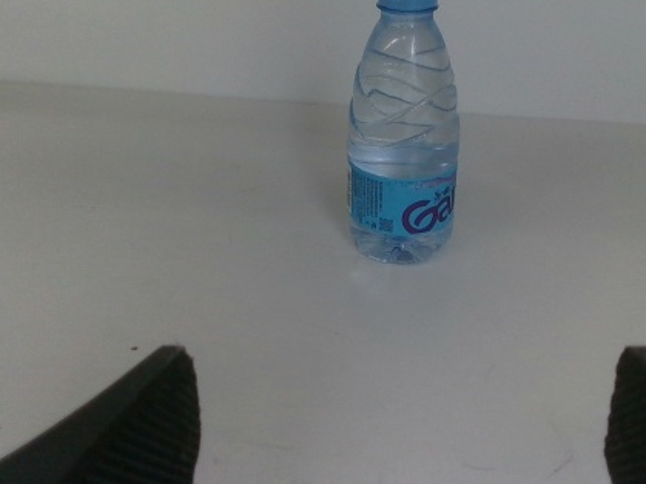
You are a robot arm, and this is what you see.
1. Hey, is the bottle within 24 inches of your fingertips right now?
yes
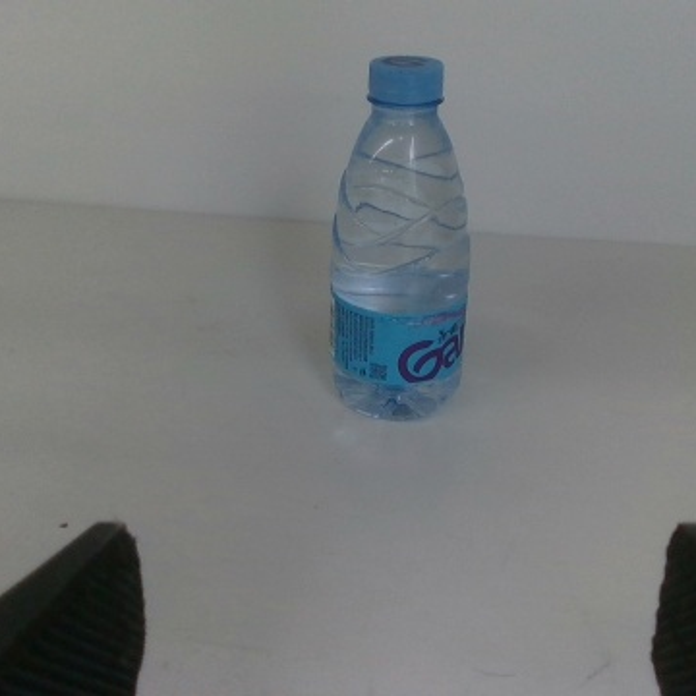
2. Hey, is the bottle within 4 inches of your fingertips right now?
no
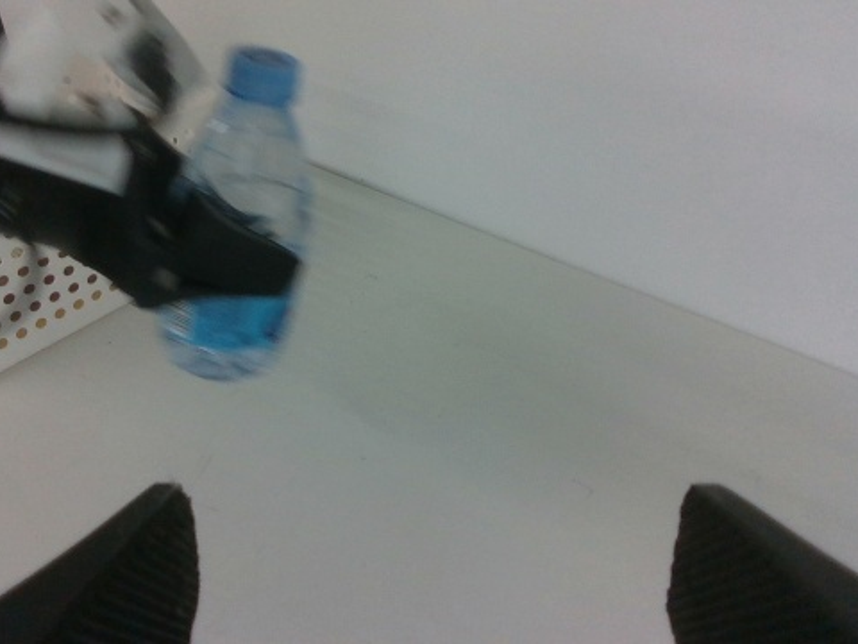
3. Hey, is the bottle within 14 inches of your fingertips right now?
yes
